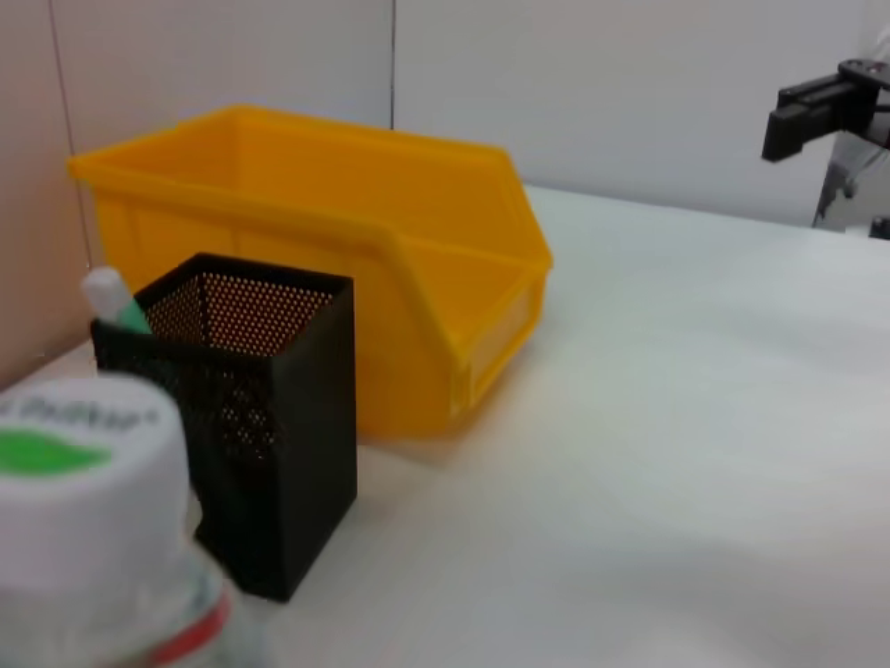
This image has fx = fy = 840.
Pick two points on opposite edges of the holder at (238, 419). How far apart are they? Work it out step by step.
Actual size ≈ 13.0 cm
Opposite edges: (187, 260), (341, 521)
Apparent size = sqrt((341 - 187)^2 + (521 - 260)^2) = 303 px
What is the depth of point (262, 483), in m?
0.30
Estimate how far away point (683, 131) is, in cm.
75.3
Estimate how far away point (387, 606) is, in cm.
33.4
